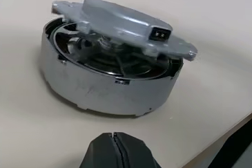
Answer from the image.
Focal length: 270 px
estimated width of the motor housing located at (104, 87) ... 3.2 inches.
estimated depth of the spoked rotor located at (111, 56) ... 5.9 inches.
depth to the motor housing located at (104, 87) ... 5.5 inches.
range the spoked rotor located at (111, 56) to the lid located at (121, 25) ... 0.7 inches.
